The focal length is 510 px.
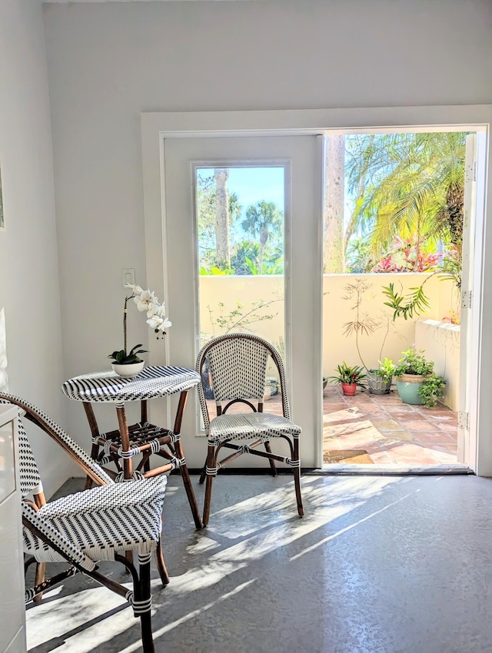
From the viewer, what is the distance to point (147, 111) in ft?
9.25

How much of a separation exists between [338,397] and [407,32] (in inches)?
133

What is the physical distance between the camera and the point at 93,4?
276 cm

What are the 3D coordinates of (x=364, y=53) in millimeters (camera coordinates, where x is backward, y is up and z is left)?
(-2764, 1482, -644)

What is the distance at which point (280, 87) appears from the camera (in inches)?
110

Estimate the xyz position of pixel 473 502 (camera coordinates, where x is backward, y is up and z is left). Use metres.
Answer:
(-2.63, -0.91, -1.18)

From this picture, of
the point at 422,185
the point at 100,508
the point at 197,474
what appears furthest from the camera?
the point at 422,185

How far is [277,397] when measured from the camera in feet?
9.94

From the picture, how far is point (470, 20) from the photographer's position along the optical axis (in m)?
2.74

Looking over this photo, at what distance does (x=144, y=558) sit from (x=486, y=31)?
3.04 metres

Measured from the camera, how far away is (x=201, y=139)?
2906 millimetres

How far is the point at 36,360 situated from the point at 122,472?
0.79m

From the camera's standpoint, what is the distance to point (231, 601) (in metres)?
1.86

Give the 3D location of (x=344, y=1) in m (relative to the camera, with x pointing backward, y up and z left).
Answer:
(-2.73, 1.75, -0.53)

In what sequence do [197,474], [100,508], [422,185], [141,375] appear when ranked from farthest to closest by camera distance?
[422,185] → [197,474] → [141,375] → [100,508]

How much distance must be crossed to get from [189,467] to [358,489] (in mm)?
995

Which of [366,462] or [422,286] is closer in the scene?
[366,462]

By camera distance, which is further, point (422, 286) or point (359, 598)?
point (422, 286)

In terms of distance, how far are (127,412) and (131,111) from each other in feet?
5.62

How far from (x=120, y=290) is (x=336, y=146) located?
15.1ft

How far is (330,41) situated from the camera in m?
2.76

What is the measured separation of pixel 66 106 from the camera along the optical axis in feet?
9.27
